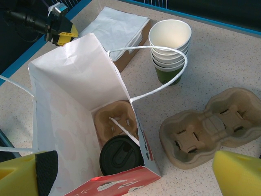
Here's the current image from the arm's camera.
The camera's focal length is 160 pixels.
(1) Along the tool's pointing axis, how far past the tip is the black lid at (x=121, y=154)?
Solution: 14.8 cm
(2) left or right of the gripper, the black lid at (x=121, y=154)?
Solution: left
